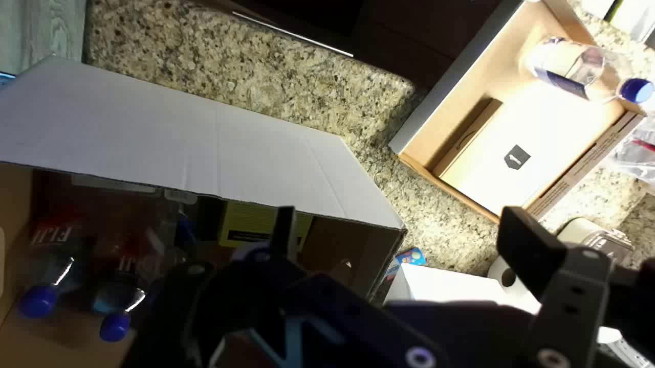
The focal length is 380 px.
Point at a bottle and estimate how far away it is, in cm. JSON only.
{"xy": [574, 65], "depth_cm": 56.0}
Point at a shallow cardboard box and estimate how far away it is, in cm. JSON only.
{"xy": [94, 123], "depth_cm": 34.0}
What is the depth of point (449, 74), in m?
0.59
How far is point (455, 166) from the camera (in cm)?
67.5
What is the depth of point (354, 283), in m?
0.46
